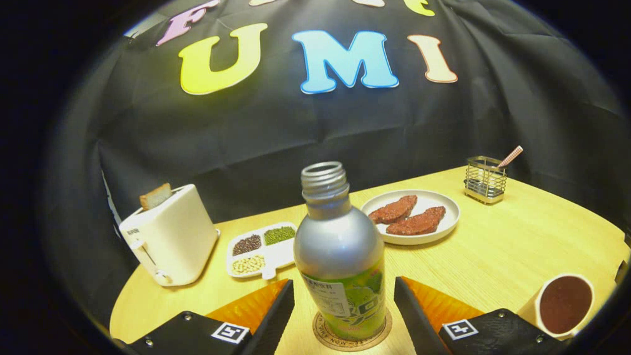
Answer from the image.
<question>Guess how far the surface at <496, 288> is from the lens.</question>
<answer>13.7 centimeters</answer>
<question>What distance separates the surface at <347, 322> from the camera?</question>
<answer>11.6 centimeters</answer>
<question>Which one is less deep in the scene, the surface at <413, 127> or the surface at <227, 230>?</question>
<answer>the surface at <227, 230></answer>
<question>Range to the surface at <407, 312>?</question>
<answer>9.0 centimeters</answer>
